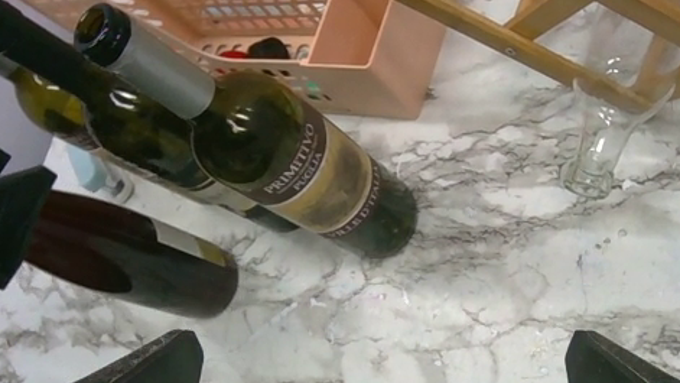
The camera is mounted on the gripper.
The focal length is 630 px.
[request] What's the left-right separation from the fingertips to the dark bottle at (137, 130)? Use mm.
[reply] Left by 176 mm
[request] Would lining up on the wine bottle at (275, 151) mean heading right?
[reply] Nope
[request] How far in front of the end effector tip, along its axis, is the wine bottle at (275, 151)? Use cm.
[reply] About 20.9 cm
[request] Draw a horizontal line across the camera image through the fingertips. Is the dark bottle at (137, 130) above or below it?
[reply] Above
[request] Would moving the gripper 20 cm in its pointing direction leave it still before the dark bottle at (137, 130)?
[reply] Yep
